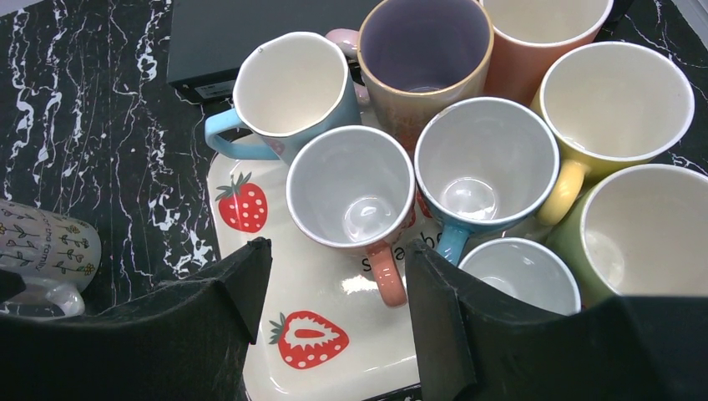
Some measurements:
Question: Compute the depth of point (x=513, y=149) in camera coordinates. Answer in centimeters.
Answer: That's 23.9 cm.

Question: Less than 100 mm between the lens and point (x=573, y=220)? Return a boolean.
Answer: False

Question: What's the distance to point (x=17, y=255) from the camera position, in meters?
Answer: Depth: 0.288 m.

